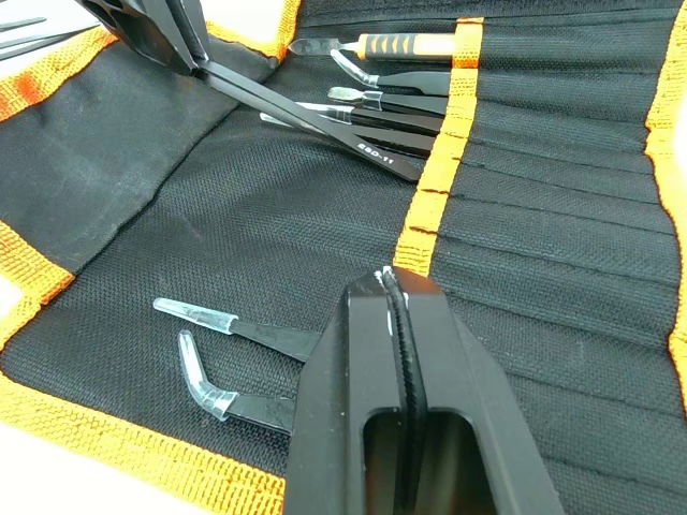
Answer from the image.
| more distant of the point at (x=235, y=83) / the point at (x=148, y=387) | the point at (x=235, y=83) |
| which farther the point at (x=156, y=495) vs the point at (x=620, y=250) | the point at (x=620, y=250) |
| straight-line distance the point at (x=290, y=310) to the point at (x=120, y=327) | 1.7 in |
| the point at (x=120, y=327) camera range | 4.1 in |
